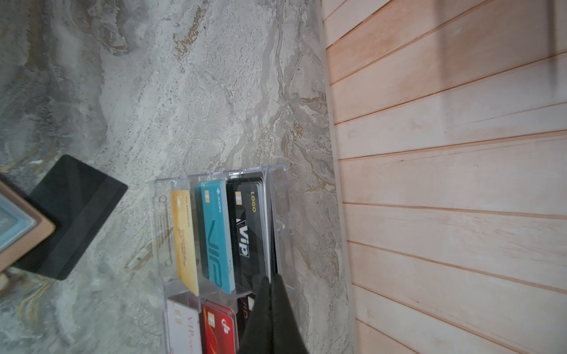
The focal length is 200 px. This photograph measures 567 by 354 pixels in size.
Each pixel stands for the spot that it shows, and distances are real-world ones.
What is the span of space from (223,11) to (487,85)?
320mm

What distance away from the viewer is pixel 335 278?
0.332m

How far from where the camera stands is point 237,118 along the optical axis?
0.842 feet

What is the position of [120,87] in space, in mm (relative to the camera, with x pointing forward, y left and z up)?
(194, 146, 80)

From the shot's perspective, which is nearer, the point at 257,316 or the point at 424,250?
the point at 257,316

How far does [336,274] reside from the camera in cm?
33.3

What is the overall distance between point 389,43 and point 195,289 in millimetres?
388

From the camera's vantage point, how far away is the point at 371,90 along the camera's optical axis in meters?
0.324

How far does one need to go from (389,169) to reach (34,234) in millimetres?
408

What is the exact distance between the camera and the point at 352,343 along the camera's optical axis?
0.345 metres

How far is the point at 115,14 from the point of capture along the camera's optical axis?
0.196m

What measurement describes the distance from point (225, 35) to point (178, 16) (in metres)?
0.055

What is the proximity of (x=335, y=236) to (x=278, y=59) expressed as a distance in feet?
0.923

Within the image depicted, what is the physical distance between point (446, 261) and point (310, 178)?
207mm

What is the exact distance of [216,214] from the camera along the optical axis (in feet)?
0.558

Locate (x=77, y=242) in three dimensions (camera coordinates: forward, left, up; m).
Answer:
(0.172, 0.167, -0.056)

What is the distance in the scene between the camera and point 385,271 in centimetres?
33.2

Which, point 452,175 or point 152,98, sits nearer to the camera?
point 152,98

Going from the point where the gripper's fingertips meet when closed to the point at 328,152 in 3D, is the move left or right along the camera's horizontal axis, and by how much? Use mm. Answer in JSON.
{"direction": "right", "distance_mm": 101}

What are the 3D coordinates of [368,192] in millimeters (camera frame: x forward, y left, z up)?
(343, -171, -30)

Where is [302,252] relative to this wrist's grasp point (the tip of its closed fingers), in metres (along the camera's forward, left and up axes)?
(0.205, -0.050, -0.060)

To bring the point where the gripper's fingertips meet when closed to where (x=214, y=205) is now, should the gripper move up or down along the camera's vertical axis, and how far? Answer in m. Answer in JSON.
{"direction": "up", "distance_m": 0.025}

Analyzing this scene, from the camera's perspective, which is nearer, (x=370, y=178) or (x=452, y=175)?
(x=452, y=175)

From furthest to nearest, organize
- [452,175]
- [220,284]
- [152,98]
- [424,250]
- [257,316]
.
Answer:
[424,250] → [452,175] → [152,98] → [220,284] → [257,316]

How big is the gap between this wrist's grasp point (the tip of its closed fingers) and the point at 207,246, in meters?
0.103

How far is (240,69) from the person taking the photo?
0.263 meters

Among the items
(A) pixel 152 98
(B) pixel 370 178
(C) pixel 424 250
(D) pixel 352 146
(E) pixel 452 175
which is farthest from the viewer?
(D) pixel 352 146
